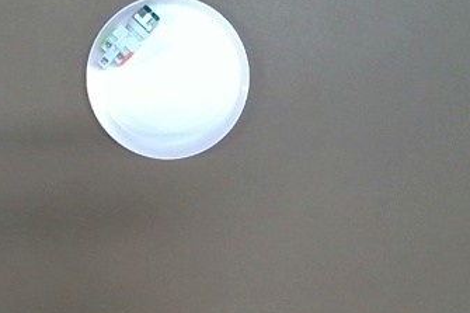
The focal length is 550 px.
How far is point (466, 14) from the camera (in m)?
0.605
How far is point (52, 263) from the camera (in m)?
0.674
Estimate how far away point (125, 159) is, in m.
0.649
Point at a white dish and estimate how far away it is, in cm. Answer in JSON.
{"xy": [184, 98], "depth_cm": 63.1}
